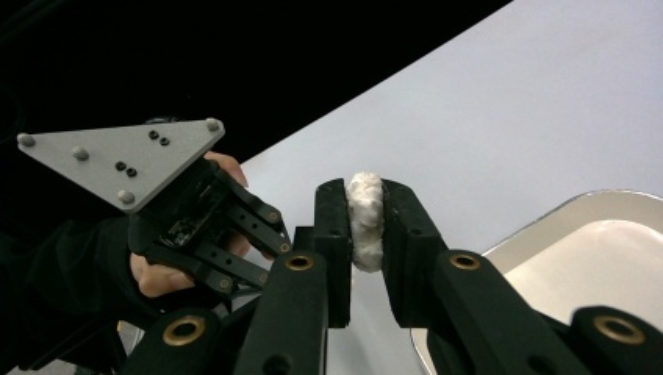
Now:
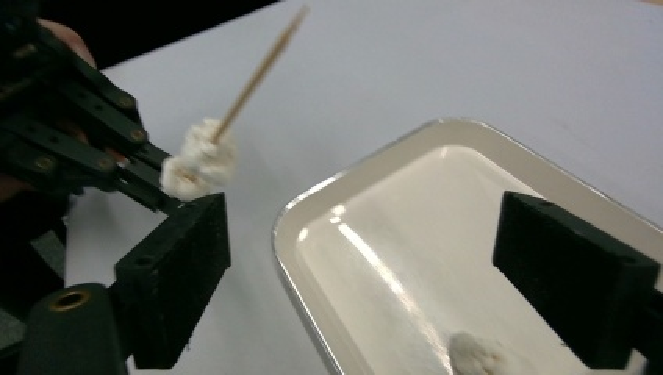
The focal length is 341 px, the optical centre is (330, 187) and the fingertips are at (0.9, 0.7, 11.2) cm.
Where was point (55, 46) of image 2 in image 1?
[221, 176]
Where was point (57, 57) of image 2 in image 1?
[223, 188]
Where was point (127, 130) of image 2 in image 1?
[276, 244]
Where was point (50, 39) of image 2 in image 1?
[218, 171]
